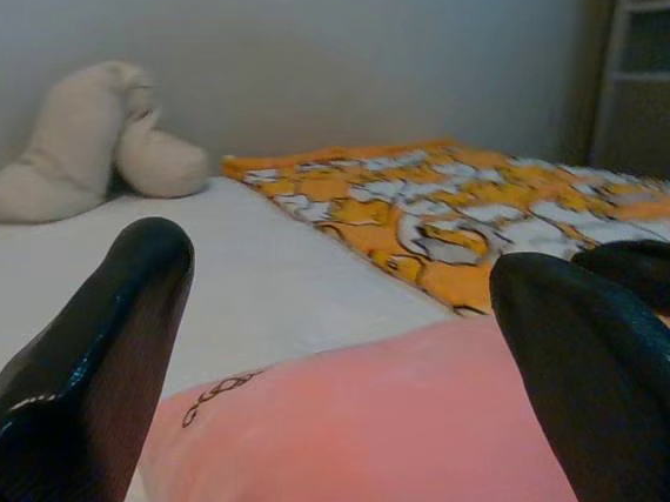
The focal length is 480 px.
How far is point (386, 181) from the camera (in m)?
1.085
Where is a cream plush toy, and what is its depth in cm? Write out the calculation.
Pixel: (96, 124)
Opposite edges: (71, 75), (96, 205)
Apparent size = sqrt((96 - 71)^2 + (205 - 75)^2) = 132 px
True size: about 27.1 cm
Depth = focal length * true size / apparent size = 480 * 27.1 / 132 = 98.5 cm
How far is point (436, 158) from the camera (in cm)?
129.9
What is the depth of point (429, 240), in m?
0.741
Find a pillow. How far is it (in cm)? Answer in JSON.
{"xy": [420, 415], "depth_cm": 21.6}
